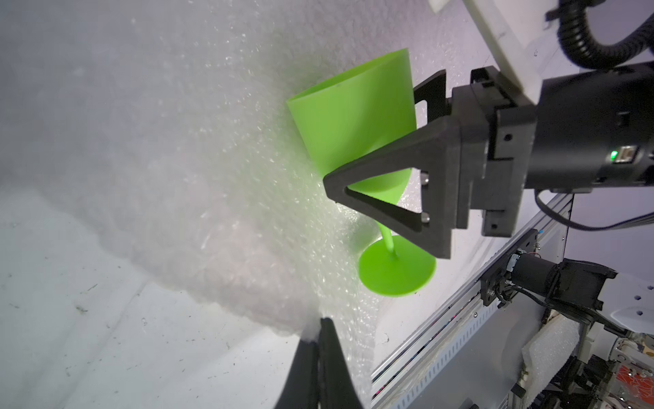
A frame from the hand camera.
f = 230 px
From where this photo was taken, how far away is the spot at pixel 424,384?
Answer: roughly 403 millimeters
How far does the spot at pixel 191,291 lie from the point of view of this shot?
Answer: roughly 176 millimeters
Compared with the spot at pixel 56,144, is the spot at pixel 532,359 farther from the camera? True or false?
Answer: true
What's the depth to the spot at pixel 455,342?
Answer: roughly 428 millimeters
